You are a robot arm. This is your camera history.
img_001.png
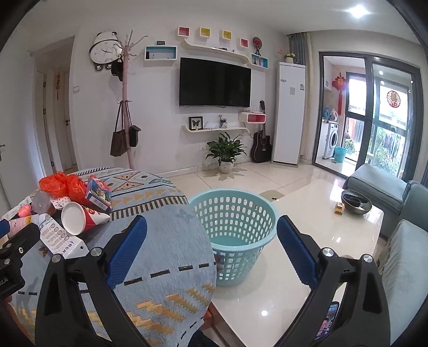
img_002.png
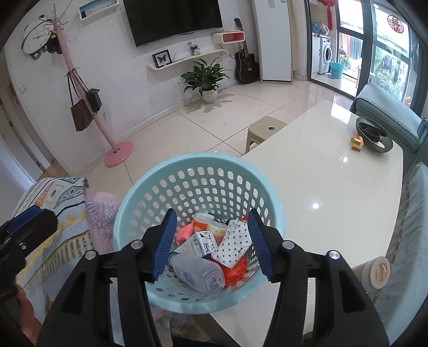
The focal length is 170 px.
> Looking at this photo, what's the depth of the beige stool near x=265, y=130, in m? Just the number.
0.93
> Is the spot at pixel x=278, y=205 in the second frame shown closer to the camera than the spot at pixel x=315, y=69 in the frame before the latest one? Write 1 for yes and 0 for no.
1
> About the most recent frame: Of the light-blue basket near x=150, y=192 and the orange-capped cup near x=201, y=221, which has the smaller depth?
light-blue basket
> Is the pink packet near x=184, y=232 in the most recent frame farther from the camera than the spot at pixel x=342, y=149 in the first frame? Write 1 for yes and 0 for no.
0
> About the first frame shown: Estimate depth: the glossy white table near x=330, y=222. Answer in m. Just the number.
0.71
